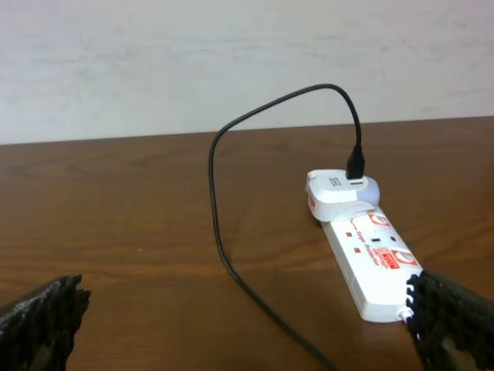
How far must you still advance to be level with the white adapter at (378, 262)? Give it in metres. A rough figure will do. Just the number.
0.16
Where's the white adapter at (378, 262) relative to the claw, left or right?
right
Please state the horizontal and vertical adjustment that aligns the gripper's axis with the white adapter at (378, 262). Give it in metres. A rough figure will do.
0.12 right / 0.11 down
